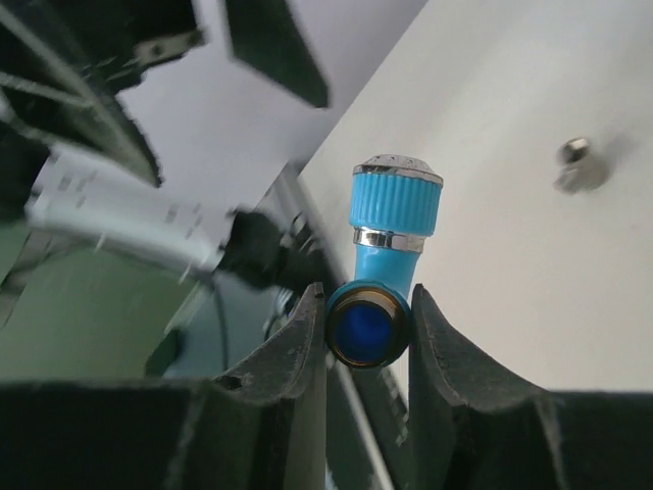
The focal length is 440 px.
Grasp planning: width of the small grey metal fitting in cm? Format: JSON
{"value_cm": 4.0}
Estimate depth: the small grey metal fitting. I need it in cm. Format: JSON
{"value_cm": 36.0}
